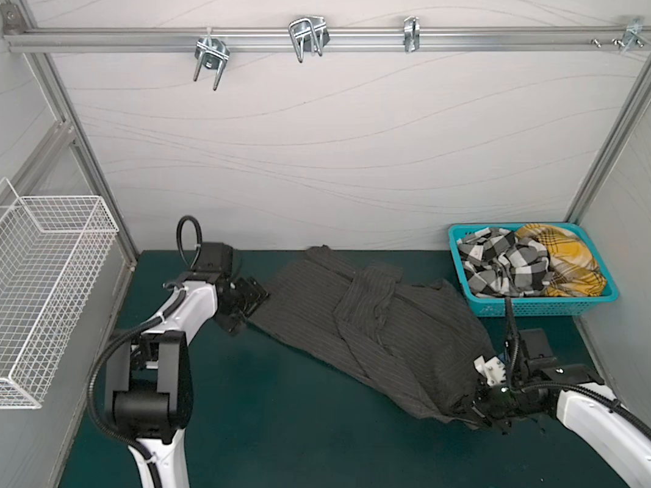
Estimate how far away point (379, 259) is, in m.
1.245
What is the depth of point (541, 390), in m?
0.628
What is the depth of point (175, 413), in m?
0.546
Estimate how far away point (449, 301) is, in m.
1.094
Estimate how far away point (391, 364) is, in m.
1.000
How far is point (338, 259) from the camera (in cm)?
122.8
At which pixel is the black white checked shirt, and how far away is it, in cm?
(498, 262), 111.9 cm
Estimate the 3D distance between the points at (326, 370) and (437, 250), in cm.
47.7
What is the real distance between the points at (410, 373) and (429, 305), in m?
0.198
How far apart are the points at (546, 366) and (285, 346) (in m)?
0.581
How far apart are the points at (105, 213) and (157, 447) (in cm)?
44.6
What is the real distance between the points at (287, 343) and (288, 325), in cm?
4.5
